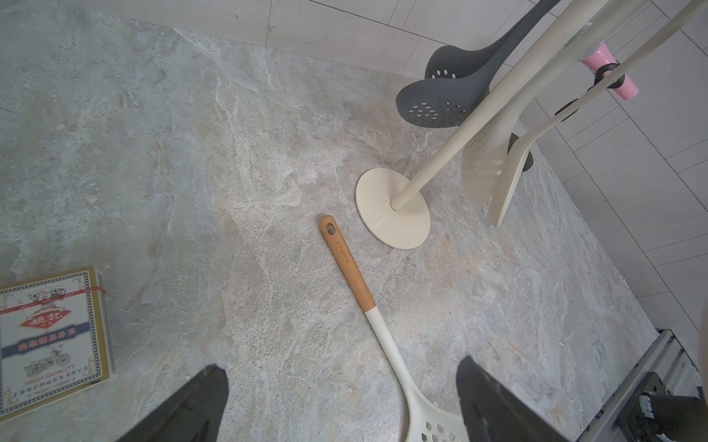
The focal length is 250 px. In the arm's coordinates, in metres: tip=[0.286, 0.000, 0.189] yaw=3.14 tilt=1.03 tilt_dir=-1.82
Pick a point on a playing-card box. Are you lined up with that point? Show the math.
Playing-card box: at (50, 336)
Where the gripper would land if lowered straight down: (273, 378)
Offset right in the picture ≈ -0.168 m
Offset up in the picture ≈ 0.026 m
Picture right, in the arm's axes = (cos(yaw), sin(yaw)) = (cos(3.14), sin(3.14)) = (-1.000, 0.002)
Picture up, in the arm's axes = (-sin(yaw), cos(yaw)) = (-0.002, -1.000)
Move = offset right * picture right + offset up * picture up = -0.168 * (-1.000, 0.002) + 0.026 * (-0.002, -1.000) = (0.168, -0.026) m
New position = tip + move = (0.286, 0.000) + (0.168, -0.026) = (0.454, -0.026) m
Distance to move = sqrt(0.168^2 + (-0.026)^2) = 0.170 m
Lined up (within 0.02 m)? 0.170 >= 0.02, so no
